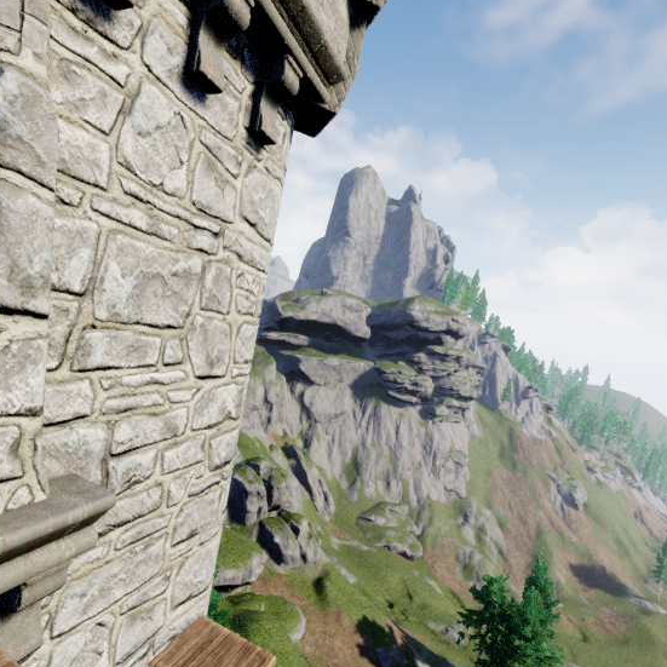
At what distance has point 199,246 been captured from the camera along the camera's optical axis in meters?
4.11

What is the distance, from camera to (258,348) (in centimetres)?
7701

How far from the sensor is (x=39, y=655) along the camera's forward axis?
3.25m

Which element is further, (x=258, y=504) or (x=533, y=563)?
(x=533, y=563)

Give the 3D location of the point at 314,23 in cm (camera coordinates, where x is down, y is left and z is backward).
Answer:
(-342, 21, -439)

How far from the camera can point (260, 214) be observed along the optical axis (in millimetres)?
5003

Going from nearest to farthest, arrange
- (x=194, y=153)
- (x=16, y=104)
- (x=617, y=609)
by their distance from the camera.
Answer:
(x=16, y=104)
(x=194, y=153)
(x=617, y=609)

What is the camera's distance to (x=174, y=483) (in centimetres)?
442

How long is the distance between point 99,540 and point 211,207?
3.46 m

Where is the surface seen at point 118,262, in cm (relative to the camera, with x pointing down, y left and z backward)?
(-59, 182, -329)

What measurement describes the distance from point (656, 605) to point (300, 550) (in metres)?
70.0

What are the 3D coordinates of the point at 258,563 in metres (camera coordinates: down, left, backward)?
(17.65, 5.74, -29.14)

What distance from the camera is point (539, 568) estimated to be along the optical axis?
3544cm

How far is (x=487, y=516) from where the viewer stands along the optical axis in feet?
252

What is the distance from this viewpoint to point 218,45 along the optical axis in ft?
12.2

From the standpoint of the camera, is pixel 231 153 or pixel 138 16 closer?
pixel 138 16

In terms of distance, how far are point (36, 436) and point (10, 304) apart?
0.95 metres

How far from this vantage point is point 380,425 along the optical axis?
79.1 m

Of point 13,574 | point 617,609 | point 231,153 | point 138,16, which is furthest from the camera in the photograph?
point 617,609

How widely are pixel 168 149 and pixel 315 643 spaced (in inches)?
1599

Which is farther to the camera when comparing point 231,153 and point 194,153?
point 231,153

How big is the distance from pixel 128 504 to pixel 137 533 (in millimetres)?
422

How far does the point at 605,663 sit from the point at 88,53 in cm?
7748
